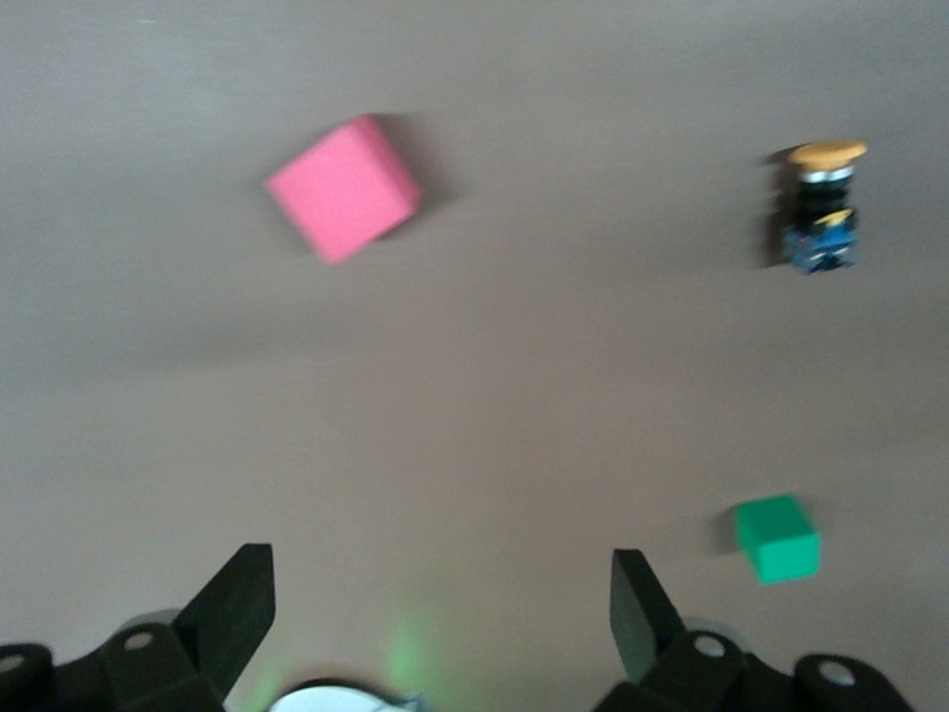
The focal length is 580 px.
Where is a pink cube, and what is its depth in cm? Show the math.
Position in the image: (347, 192)
Opposite edges: (314, 145), (375, 238)
Size in the image = sqrt((375 - 314)^2 + (238 - 145)^2) = 111 px
Actual size ≈ 6.0 cm
Depth = focal length * actual size / size in the image = 580 * 6.0 / 111 = 31.4 cm
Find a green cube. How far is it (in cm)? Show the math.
Position in the image: (779, 540)
Opposite edges: (771, 499), (787, 579)
Size in the image = sqrt((787 - 771)^2 + (579 - 499)^2) = 82 px
Actual size ≈ 6.7 cm
Depth = focal length * actual size / size in the image = 580 * 6.7 / 82 = 47.4 cm
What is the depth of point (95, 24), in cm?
34.0
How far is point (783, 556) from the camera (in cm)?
48.1
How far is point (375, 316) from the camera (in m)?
0.430
